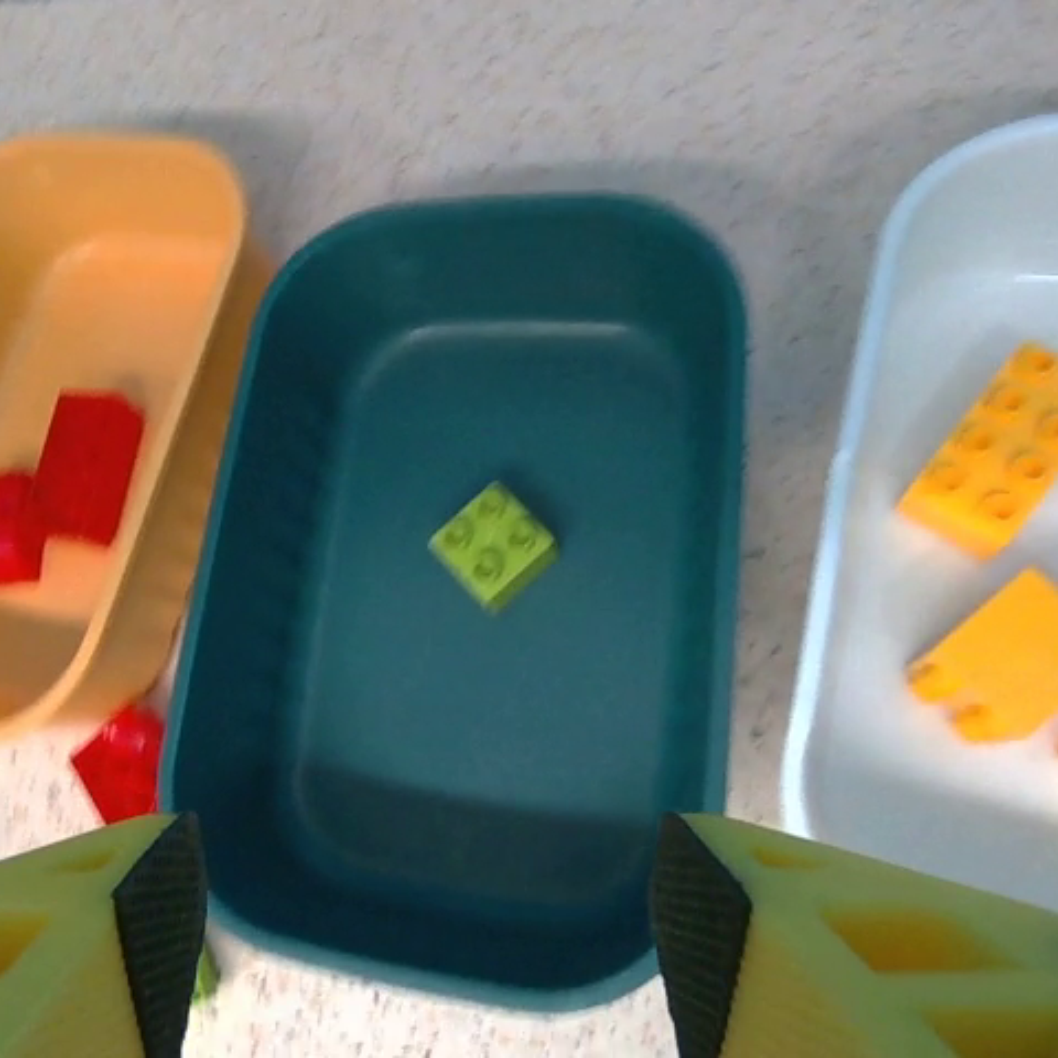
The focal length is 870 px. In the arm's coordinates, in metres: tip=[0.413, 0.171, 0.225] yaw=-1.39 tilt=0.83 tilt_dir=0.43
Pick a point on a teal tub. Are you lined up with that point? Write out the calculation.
Teal tub: pixel (347, 752)
Where the gripper would land if it went straight down: (590, 848)
Offset right in the picture ≈ -0.084 m
Offset up in the picture ≈ 0.033 m
Picture right, in the arm's axes = (cos(yaw), sin(yaw)) = (cos(-1.39), sin(-1.39)) = (0.180, -0.984)
Picture up, in the arm's axes = (-sin(yaw), cos(yaw)) = (0.984, 0.180)
Move = offset right × picture right + offset up × picture up = -0.084 × (0.180, -0.984) + 0.033 × (0.984, 0.180) = (0.017, 0.089) m
Target = tip + move = (0.413, 0.171) + (0.017, 0.089) = (0.430, 0.260) m
Distance to move = √(0.017² + 0.089²) = 0.091 m
Lined up (within 0.02 m)? 0.091 ≥ 0.02, so no
